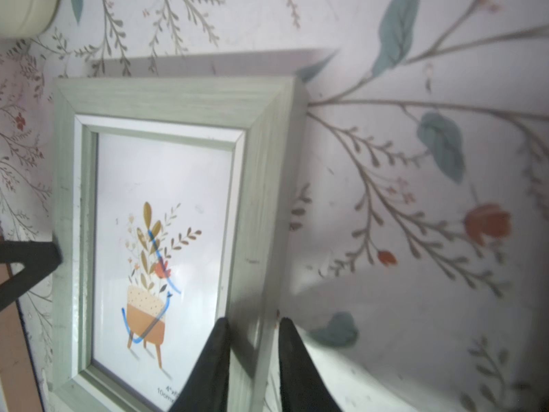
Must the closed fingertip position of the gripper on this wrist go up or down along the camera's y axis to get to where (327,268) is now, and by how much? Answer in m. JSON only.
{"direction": "up", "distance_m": 0.025}

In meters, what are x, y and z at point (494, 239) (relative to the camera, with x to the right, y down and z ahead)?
(0.069, 0.010, 0.080)

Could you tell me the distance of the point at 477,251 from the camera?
0.081 metres

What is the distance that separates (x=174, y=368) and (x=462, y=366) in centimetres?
13.6

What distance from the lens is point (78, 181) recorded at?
0.129 meters

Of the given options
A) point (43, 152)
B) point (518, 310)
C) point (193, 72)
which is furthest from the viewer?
point (43, 152)

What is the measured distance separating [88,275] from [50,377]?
14.2 cm

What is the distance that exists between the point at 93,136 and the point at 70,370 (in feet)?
0.495

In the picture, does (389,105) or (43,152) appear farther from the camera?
(43,152)

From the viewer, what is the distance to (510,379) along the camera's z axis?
0.082 meters

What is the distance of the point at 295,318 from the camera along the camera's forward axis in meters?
0.106

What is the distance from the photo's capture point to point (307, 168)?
0.317 feet

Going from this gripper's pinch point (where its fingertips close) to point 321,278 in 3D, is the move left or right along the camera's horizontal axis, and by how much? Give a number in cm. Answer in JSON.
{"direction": "right", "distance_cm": 2.8}

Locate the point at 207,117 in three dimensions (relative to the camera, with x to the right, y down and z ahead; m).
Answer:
(-0.030, -0.036, 0.098)

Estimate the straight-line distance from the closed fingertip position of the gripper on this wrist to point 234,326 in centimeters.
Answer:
1.0

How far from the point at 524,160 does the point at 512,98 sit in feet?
0.058

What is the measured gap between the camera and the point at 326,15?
8.8cm

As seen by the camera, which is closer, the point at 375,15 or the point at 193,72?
the point at 375,15

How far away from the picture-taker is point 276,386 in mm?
113

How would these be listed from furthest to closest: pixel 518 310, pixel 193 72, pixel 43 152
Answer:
pixel 43 152, pixel 193 72, pixel 518 310

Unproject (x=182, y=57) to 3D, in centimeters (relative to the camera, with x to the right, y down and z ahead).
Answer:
(-4.7, -7.0, 11.2)

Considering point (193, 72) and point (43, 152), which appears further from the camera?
point (43, 152)

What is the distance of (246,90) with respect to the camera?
0.301 feet

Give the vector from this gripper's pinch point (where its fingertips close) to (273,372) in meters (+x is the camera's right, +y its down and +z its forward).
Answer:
(0.007, 0.026, 0.017)

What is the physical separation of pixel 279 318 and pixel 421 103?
0.097m

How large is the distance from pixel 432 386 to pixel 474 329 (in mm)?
25

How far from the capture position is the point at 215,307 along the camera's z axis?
11.7 cm
